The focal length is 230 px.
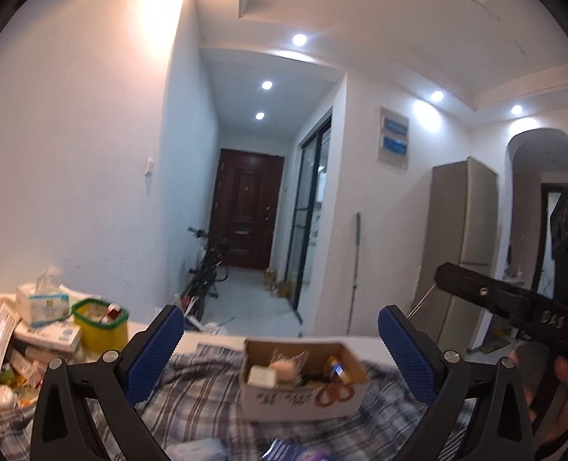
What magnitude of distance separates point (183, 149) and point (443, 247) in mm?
2363

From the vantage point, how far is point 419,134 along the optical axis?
5.787 feet

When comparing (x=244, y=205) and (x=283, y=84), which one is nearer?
(x=283, y=84)

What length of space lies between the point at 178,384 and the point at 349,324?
1586mm

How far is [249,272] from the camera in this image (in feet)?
13.656

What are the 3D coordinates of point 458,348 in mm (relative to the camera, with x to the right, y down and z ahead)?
(1573, 1041, 1450)

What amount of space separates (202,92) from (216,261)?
74.49 inches

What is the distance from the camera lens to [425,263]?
179.1cm

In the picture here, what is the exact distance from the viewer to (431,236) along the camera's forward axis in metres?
1.759

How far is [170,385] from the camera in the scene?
1.065 feet

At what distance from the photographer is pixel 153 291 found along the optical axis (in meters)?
1.501

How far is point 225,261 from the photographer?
422.2 centimetres

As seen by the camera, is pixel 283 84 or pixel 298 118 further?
pixel 298 118

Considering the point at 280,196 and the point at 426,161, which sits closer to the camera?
the point at 426,161

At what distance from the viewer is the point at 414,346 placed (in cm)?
7.2

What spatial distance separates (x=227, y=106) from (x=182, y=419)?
327.1 centimetres

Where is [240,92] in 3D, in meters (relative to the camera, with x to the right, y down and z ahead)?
(-0.498, -1.623, 2.360)

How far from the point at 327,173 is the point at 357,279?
0.899 meters

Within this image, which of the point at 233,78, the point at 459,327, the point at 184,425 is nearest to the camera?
the point at 184,425

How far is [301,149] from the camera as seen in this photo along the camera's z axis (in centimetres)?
337.1

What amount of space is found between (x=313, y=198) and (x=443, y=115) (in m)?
1.811

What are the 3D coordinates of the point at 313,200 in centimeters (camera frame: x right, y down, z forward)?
(33.3, -34.9, 265.9)

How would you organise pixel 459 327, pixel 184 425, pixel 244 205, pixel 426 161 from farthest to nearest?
pixel 244 205 → pixel 426 161 → pixel 459 327 → pixel 184 425
